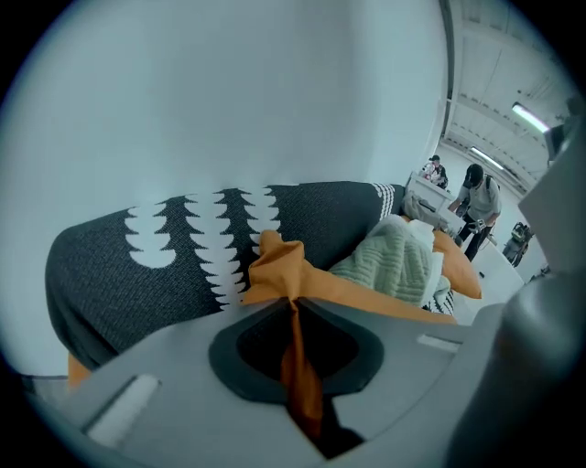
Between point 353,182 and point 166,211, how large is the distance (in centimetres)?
42.5

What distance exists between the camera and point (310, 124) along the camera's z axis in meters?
0.205

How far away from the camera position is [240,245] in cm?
16.0

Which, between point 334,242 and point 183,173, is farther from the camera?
point 334,242

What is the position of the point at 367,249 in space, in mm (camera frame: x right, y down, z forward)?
(170, 41, 296)

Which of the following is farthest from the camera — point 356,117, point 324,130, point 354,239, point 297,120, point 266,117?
point 354,239

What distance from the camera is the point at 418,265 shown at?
0.242 m

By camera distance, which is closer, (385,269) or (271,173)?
(271,173)

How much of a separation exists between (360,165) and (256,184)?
0.342 metres

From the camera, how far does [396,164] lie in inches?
24.31

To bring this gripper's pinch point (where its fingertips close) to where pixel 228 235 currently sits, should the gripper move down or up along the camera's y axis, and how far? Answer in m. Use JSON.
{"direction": "up", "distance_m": 0.050}

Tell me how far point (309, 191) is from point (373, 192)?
0.995 ft

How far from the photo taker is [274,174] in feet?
0.721

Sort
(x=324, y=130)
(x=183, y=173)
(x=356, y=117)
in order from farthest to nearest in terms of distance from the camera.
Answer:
(x=356, y=117)
(x=324, y=130)
(x=183, y=173)

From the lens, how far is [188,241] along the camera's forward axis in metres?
0.128

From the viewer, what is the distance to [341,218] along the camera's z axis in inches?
11.96

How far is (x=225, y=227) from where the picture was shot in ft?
0.497

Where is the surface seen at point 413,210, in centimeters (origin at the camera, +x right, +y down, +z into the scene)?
(76.2, -13.8, 71.6)

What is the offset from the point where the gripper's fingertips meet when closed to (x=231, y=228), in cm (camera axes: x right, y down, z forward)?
(-8.3, -5.8, 4.5)

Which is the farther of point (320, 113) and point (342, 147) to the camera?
point (342, 147)

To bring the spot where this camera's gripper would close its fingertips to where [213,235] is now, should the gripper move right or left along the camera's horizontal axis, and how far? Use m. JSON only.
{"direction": "left", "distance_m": 0.100}

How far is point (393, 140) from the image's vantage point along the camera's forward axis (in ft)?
1.443

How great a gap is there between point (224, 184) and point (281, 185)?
8.9 centimetres

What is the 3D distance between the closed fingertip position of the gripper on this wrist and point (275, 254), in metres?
0.056

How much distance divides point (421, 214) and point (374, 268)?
2.577 feet

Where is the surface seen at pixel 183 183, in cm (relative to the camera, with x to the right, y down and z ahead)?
(-13.8, -6.1, 13.9)

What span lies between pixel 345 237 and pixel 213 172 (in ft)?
0.990
